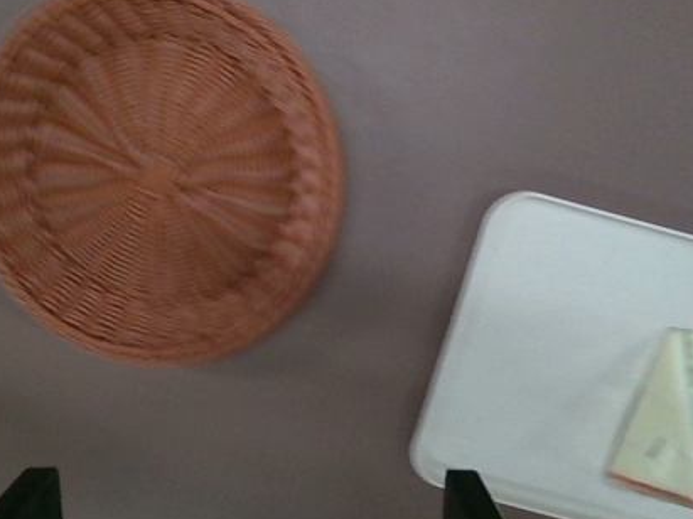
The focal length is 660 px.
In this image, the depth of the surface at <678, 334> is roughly 0.55m.
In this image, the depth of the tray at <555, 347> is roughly 0.56m.
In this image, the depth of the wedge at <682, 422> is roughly 0.57m.
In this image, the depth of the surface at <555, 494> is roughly 0.58m.
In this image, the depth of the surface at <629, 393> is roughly 0.56m.
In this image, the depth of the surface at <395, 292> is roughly 0.55m.
